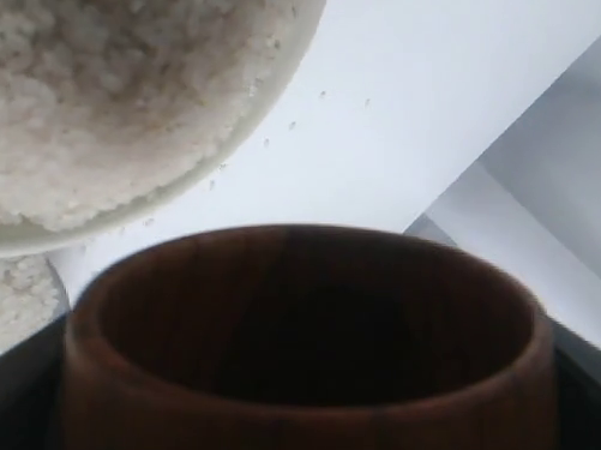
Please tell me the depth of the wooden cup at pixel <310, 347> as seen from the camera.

Approximately 0.131m.

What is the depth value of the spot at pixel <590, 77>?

Approximately 0.577m.

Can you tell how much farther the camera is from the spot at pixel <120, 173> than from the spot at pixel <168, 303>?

Approximately 0.042m.

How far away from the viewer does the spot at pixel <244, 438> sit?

Approximately 0.064m.

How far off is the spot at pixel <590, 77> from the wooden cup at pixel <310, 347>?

Approximately 0.553m.

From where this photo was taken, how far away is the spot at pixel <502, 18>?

Approximately 0.356m.

